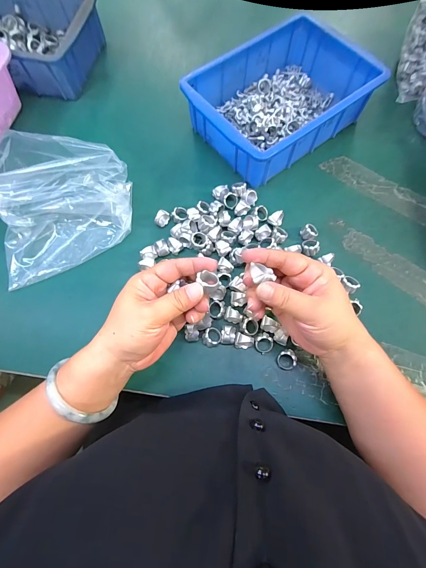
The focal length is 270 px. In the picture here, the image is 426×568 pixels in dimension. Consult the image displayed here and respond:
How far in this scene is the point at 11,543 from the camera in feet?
0.49

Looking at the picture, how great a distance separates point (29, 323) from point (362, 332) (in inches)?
15.41

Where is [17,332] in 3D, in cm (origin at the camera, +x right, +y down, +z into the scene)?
(-25.1, 6.3, 35.2)

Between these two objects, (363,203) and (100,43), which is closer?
(363,203)

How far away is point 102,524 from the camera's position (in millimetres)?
153

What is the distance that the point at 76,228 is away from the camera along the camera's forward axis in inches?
15.00

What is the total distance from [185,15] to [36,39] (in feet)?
0.93

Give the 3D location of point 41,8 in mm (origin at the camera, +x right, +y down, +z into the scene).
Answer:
(-305, -490, 484)

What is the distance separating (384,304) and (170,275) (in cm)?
27.1

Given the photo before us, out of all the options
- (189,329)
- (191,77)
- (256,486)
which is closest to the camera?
(256,486)

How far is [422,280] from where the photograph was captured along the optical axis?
1.142ft

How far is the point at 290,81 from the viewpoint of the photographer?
1.453ft

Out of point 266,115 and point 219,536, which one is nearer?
point 219,536

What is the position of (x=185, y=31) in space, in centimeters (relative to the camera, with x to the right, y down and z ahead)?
(-5.4, -48.7, 52.5)

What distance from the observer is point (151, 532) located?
148 mm

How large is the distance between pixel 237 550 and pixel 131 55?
2.227 feet

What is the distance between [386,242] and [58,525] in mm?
430

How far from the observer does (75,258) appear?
36.5 cm

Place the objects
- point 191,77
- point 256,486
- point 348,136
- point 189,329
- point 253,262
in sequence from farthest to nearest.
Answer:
point 348,136 → point 191,77 → point 189,329 → point 253,262 → point 256,486

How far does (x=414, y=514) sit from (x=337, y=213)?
0.33 meters

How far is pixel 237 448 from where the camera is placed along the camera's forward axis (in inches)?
7.45

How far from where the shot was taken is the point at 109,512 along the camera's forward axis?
159 millimetres

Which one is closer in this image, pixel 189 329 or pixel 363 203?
pixel 189 329
